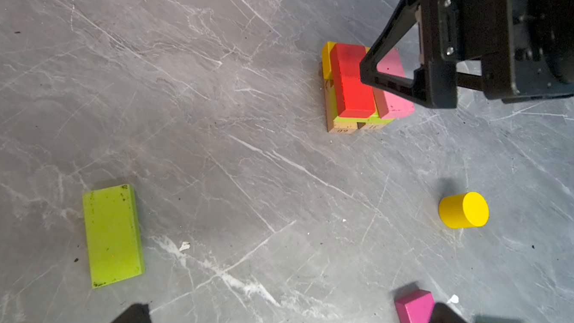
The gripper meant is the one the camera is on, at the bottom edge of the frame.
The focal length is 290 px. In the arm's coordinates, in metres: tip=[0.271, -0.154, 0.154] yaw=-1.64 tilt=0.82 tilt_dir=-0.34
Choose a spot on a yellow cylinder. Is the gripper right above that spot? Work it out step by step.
Yellow cylinder: pixel (464, 209)
Where the gripper would land: (235, 284)
Gap right in the image ≈ 0.201 m
Gap up in the image ≈ 0.056 m
Image right, in the arm's axes = (cos(yaw), sin(yaw)) = (cos(-1.64), sin(-1.64)) = (-0.069, -0.998)
Image up, in the arm's axes = (-sin(yaw), cos(yaw)) = (0.998, -0.069)
Move = gap right * image right + gap up * image up = 0.201 * (-0.069, -0.998) + 0.056 * (0.998, -0.069) = (0.042, -0.204) m
Target = tip + move = (0.271, -0.154) + (0.042, -0.204) = (0.313, -0.358) m
Length of the move = sqrt(0.042^2 + (-0.204)^2) = 0.208 m
Lined up (within 0.02 m)? 0.208 >= 0.02, so no
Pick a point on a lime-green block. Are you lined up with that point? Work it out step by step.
Lime-green block: pixel (109, 209)
Where the gripper would land: (235, 284)
Gap right in the image ≈ -0.092 m
Gap up in the image ≈ 0.048 m
Image right, in the arm's axes = (cos(yaw), sin(yaw)) = (cos(-1.64), sin(-1.64)) = (-0.069, -0.998)
Image up, in the arm's axes = (-sin(yaw), cos(yaw)) = (0.998, -0.069)
Move = gap right * image right + gap up * image up = -0.092 * (-0.069, -0.998) + 0.048 * (0.998, -0.069) = (0.054, 0.089) m
Target = tip + move = (0.271, -0.154) + (0.054, 0.089) = (0.325, -0.065) m
Length of the move = sqrt(0.054^2 + 0.089^2) = 0.104 m
Lined up (within 0.02 m)? 0.104 >= 0.02, so no
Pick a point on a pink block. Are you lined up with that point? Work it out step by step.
Pink block: pixel (416, 306)
Where the gripper would land: (235, 284)
Gap right in the image ≈ 0.151 m
Gap up in the image ≈ -0.019 m
Image right, in the arm's axes = (cos(yaw), sin(yaw)) = (cos(-1.64), sin(-1.64)) = (-0.069, -0.998)
Image up, in the arm's axes = (-sin(yaw), cos(yaw)) = (0.998, -0.069)
Move = gap right * image right + gap up * image up = 0.151 * (-0.069, -0.998) + (-0.019) * (0.998, -0.069) = (-0.029, -0.149) m
Target = tip + move = (0.271, -0.154) + (-0.029, -0.149) = (0.242, -0.303) m
Length of the move = sqrt((-0.029)^2 + (-0.149)^2) = 0.152 m
Lined up (within 0.02 m)? 0.152 >= 0.02, so no
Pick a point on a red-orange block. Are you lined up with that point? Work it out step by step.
Red-orange block: pixel (356, 97)
Where the gripper would land: (235, 284)
Gap right in the image ≈ 0.088 m
Gap up in the image ≈ 0.139 m
Image right, in the arm's axes = (cos(yaw), sin(yaw)) = (cos(-1.64), sin(-1.64)) = (-0.069, -0.998)
Image up, in the arm's axes = (-sin(yaw), cos(yaw)) = (0.998, -0.069)
Move = gap right * image right + gap up * image up = 0.088 * (-0.069, -0.998) + 0.139 * (0.998, -0.069) = (0.133, -0.097) m
Target = tip + move = (0.271, -0.154) + (0.133, -0.097) = (0.404, -0.251) m
Length of the move = sqrt(0.133^2 + (-0.097)^2) = 0.165 m
Lined up (within 0.02 m)? 0.165 >= 0.02, so no
